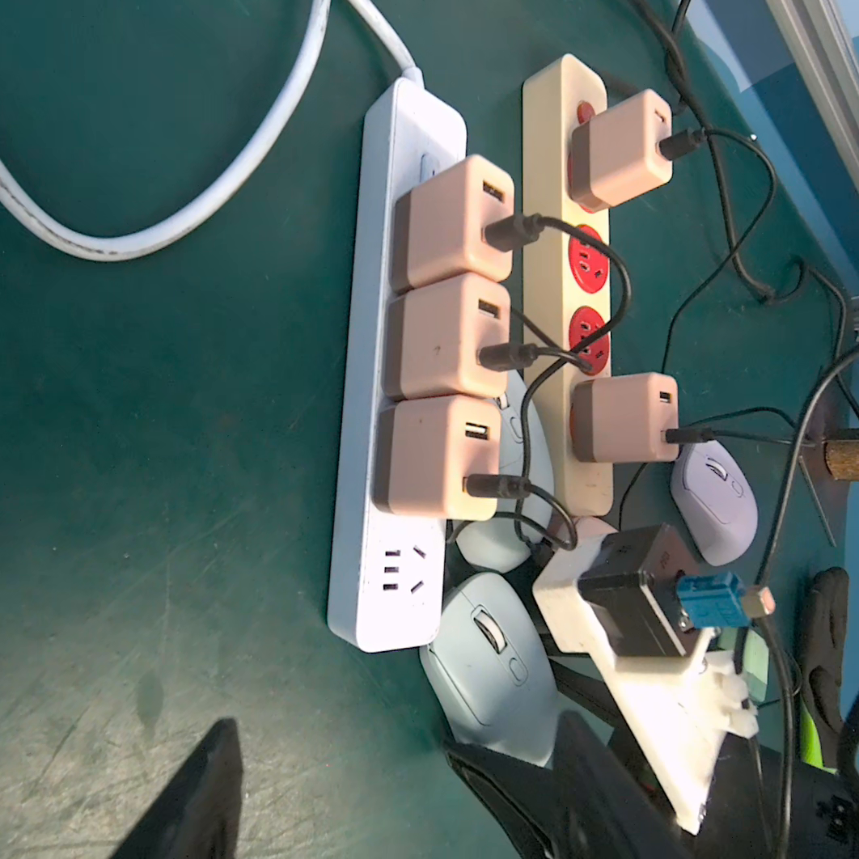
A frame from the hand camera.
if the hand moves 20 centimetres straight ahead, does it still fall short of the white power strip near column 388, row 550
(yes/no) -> no
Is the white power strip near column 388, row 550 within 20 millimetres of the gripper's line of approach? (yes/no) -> no
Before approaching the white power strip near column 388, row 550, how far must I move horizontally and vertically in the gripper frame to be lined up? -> 0.4 centimetres to the left, 5.7 centimetres down
